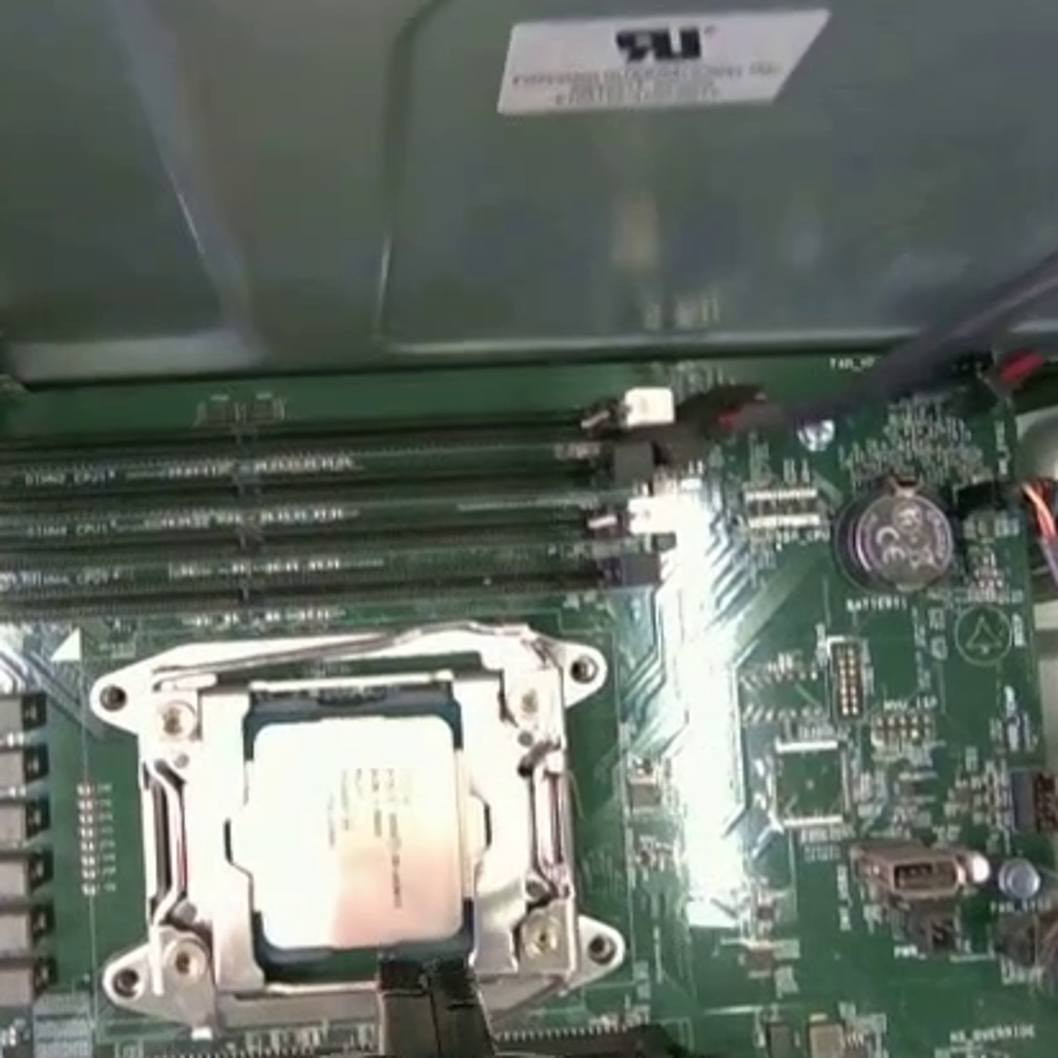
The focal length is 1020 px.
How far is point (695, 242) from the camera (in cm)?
15.1
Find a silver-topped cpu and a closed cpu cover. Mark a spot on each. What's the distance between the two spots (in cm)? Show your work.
Silver-topped cpu: at (352, 828), depth ≈ 19.3 cm
Closed cpu cover: at (539, 774), depth ≈ 19.7 cm
Gap in the image plane ≈ 3.7 cm
Depth gap = 19.7 - 19.3 = 0.4 cm
Total distance = sqrt(gap in the image plane^2 + depth gap^2) = sqrt(3.7^2 + 0.4^2) = 3.7 cm
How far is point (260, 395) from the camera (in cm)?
20.6
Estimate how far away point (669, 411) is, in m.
0.190
